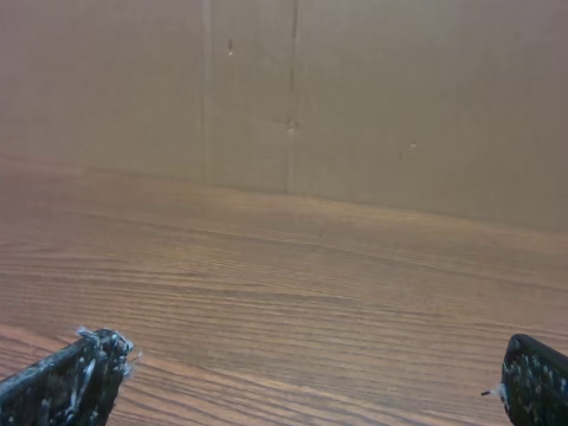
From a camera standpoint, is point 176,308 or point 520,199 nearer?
point 176,308

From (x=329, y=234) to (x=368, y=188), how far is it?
137 mm

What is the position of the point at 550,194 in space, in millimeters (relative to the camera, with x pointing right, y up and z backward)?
(409, 28, -550)

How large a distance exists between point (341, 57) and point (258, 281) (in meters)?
0.35

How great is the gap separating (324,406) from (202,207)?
15.02 inches

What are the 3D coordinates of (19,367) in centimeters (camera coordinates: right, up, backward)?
(-21.0, -12.4, -32.5)

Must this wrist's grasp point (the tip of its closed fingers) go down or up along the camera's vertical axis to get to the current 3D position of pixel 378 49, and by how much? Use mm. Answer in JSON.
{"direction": "up", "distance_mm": 270}

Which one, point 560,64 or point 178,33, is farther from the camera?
point 178,33

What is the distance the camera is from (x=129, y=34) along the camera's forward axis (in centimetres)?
62.6

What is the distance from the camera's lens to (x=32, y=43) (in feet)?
2.21

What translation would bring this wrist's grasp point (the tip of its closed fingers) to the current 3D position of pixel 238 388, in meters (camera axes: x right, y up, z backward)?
(-0.043, -0.104, -0.211)

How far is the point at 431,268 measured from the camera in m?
0.46

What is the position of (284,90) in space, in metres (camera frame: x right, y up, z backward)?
(0.003, 0.190, -0.597)

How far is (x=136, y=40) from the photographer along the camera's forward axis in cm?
62.7

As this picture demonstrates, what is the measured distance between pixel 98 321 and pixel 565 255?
0.57 metres

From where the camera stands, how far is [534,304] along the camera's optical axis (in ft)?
1.30

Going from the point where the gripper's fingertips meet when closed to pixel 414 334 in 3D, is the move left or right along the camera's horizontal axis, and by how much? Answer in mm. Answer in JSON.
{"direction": "right", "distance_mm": 117}

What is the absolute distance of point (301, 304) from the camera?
0.40 meters

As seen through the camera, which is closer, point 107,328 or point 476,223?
point 107,328

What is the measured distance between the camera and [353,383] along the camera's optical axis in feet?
1.01

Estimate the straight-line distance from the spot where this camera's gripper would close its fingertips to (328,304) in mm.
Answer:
312

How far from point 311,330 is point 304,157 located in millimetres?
336

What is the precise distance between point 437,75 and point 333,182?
0.23 metres

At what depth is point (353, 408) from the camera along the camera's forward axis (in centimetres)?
28.7

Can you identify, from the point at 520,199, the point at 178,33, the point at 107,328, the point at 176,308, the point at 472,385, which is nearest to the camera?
the point at 472,385

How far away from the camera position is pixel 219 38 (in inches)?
23.32

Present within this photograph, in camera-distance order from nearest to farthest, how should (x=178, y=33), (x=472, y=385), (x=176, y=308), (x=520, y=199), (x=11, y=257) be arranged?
1. (x=472, y=385)
2. (x=176, y=308)
3. (x=11, y=257)
4. (x=520, y=199)
5. (x=178, y=33)
